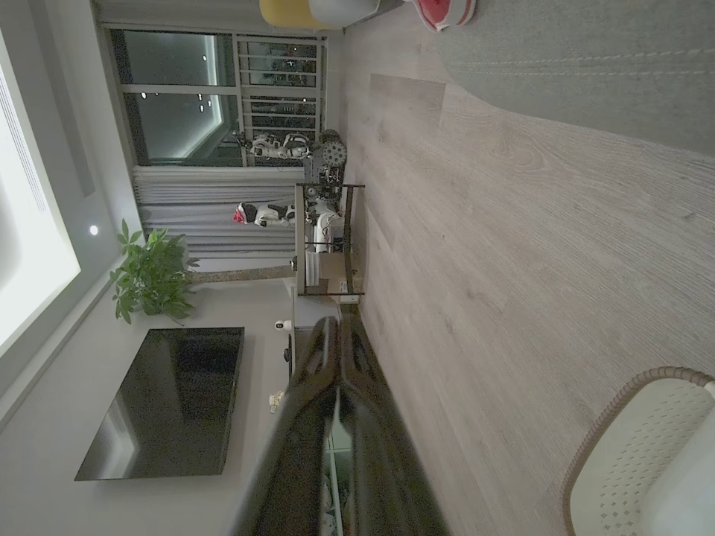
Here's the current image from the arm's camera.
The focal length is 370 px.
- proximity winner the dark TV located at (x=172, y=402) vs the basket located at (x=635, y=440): The basket
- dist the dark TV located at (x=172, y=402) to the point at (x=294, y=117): 2.93 m
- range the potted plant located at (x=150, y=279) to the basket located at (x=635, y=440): 3.78 m
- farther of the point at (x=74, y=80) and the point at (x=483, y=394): The point at (x=74, y=80)
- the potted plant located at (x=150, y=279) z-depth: 3.44 m
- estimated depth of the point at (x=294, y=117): 3.88 m
